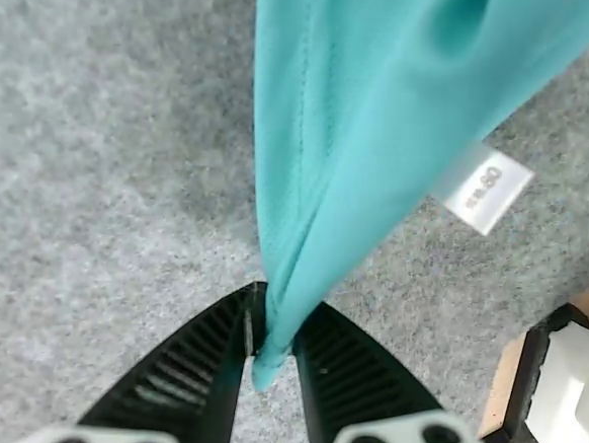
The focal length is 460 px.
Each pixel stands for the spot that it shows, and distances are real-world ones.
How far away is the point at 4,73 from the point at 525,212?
147mm

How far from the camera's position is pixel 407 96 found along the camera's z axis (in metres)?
0.10

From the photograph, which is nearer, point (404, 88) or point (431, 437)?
point (431, 437)

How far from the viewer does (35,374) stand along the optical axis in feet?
0.47

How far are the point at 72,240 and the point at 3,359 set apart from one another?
4.7cm

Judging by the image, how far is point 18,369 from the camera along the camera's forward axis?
14.1cm

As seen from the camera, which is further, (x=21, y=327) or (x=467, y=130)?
(x=21, y=327)

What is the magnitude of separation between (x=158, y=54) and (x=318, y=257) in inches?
2.42

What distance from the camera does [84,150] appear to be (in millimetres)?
115

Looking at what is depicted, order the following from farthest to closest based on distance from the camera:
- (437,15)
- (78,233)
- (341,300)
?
(341,300), (78,233), (437,15)

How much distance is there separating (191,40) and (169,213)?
1.77 inches

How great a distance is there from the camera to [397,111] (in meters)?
0.10

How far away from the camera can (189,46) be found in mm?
108

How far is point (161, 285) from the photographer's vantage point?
135 mm

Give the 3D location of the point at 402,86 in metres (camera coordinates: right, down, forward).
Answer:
(0.024, -0.030, 0.103)

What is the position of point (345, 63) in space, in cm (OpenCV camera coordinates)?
(1.2, -3.6, 10.6)

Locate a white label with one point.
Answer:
(482,190)

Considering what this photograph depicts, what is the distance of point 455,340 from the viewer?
6.48 inches
